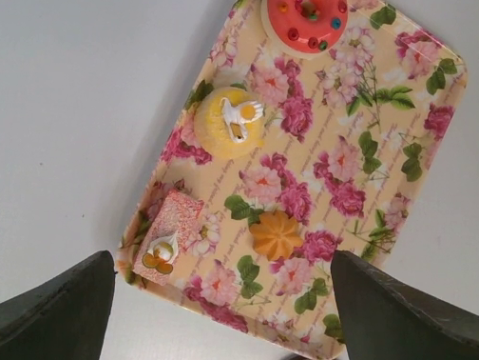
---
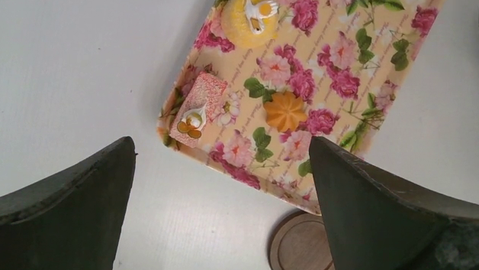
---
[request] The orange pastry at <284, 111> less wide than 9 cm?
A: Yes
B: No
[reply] A
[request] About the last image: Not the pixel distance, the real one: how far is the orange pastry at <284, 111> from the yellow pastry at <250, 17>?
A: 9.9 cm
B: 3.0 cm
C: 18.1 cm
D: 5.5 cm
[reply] A
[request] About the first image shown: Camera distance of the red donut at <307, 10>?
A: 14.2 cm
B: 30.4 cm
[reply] B
